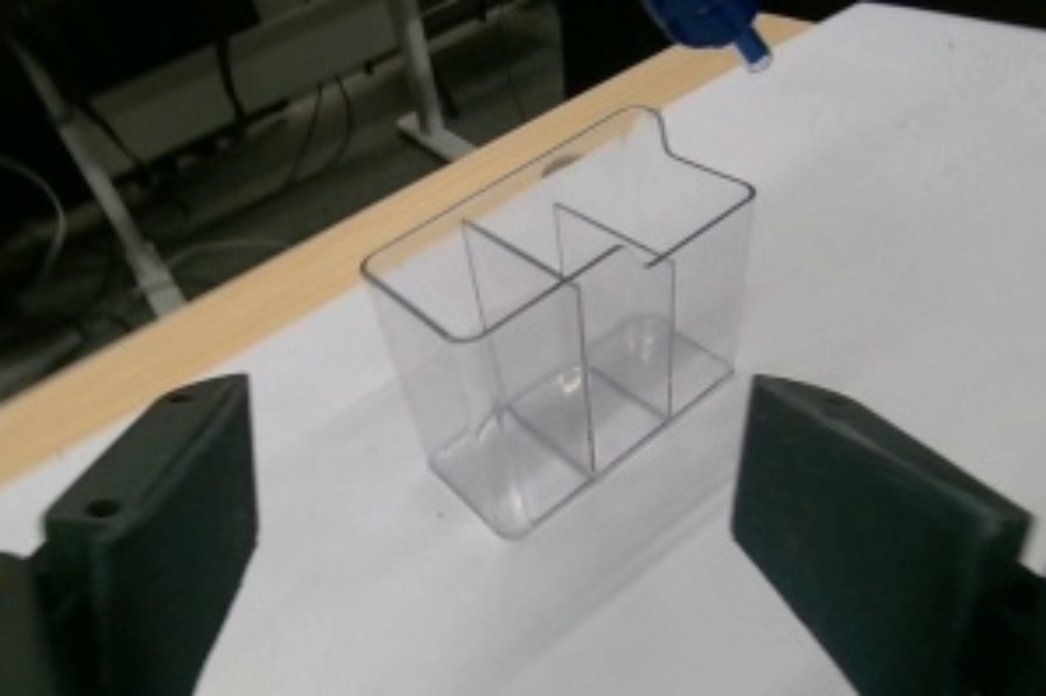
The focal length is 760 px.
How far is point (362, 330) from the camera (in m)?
0.386
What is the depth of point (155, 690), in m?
0.075
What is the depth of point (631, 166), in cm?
28.8
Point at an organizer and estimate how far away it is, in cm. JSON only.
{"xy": [557, 295], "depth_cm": 22.0}
